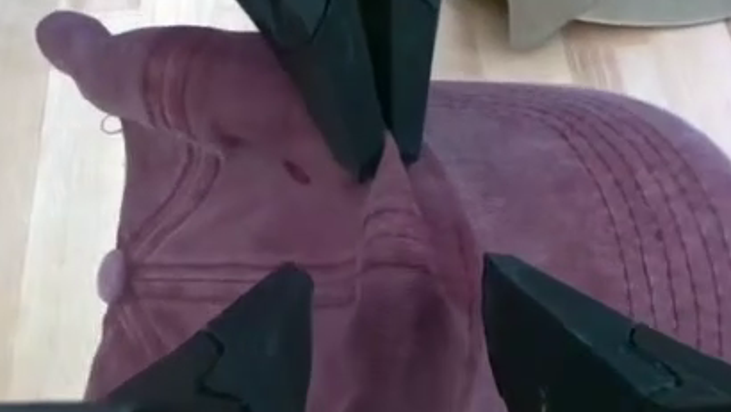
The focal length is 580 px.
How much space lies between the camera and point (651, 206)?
0.453 ft

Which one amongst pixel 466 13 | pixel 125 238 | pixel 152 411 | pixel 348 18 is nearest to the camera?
pixel 152 411

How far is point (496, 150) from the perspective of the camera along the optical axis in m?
0.143

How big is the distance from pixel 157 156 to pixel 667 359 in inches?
4.41

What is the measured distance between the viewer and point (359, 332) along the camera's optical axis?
118 millimetres

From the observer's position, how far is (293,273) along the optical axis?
0.096m

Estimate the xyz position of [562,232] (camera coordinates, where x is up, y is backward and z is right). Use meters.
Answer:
(-0.006, -0.134, 0.045)

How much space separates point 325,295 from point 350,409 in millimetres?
23

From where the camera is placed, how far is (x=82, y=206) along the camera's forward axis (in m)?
0.277

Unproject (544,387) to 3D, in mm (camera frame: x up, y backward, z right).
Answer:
(-25, -83, 25)

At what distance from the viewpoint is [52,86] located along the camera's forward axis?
29.8 centimetres

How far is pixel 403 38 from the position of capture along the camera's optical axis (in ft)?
0.376

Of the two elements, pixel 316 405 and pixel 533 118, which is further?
pixel 533 118

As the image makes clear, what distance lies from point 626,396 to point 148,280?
0.103 metres

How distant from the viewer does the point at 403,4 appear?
11.2 cm

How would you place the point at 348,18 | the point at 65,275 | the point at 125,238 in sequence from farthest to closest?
1. the point at 65,275
2. the point at 125,238
3. the point at 348,18

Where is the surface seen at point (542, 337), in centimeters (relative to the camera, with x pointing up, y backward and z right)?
(-1.8, -8.2, 2.4)

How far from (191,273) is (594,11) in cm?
26.5

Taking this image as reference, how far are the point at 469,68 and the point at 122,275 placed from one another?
0.749 feet

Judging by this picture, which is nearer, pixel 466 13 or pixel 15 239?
pixel 15 239

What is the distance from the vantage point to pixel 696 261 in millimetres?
134

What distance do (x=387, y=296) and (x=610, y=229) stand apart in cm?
5.7

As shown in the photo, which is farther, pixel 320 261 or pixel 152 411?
pixel 320 261
